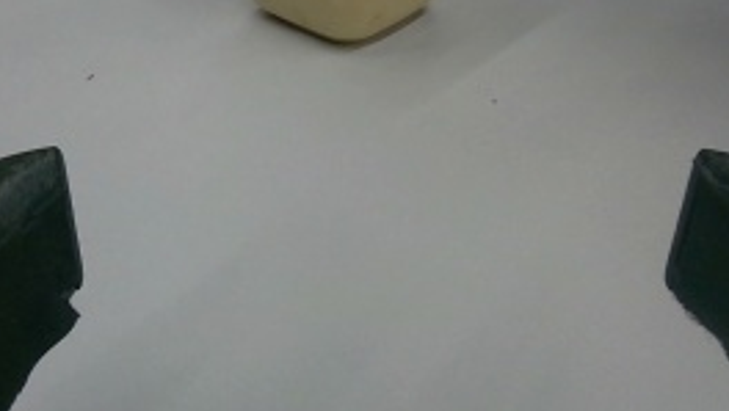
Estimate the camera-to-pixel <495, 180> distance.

Approximately 23.2 cm.

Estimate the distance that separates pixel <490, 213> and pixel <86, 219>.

Approximately 14.3 cm.

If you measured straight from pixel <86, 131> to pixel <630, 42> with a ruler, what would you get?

roughly 27.2 cm

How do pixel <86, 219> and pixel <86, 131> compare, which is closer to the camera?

Should be pixel <86, 219>.

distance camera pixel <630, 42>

Its depth is about 32.0 cm.

